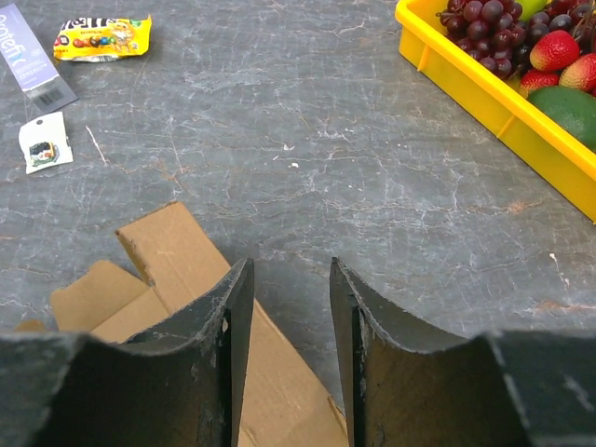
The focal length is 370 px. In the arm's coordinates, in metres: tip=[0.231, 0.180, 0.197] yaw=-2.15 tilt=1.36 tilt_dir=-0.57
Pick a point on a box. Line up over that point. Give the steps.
Box: pixel (40, 81)
Spot straight below the gripper: (305, 344)
Gap right in the image ~ -0.294 m
Gap up in the image ~ 0.287 m
Image right, in the arm's axes = (cos(yaw), sin(yaw)) = (cos(-2.15), sin(-2.15)) = (-0.547, -0.837)
Image up, in the arm's axes = (-sin(yaw), cos(yaw)) = (0.837, -0.547)
Move = gap right * image right + gap up * image up = -0.294 * (-0.547, -0.837) + 0.287 * (0.837, -0.547) = (0.401, 0.089) m
Goal = tip + move = (0.231, 0.180) + (0.401, 0.089) = (0.632, 0.269) m
Length of the move = sqrt(0.401**2 + 0.089**2) = 0.411 m
Lined up already (within 0.02 m)? 0.411 >= 0.02, so no
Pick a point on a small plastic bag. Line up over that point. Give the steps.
Small plastic bag: pixel (42, 137)
Spot straight below the gripper: (305, 344)
Gap right in the image ~ -0.291 m
Gap up in the image ~ 0.228 m
Image right, in the arm's axes = (cos(yaw), sin(yaw)) = (cos(-2.15), sin(-2.15)) = (-0.547, -0.837)
Image up, in the arm's axes = (-sin(yaw), cos(yaw)) = (0.837, -0.547)
Move = gap right * image right + gap up * image up = -0.291 * (-0.547, -0.837) + 0.228 * (0.837, -0.547) = (0.350, 0.119) m
Goal = tip + move = (0.231, 0.180) + (0.350, 0.119) = (0.581, 0.299) m
Length of the move = sqrt(0.350**2 + 0.119**2) = 0.370 m
Lined up already (within 0.02 m)? 0.370 >= 0.02, so no
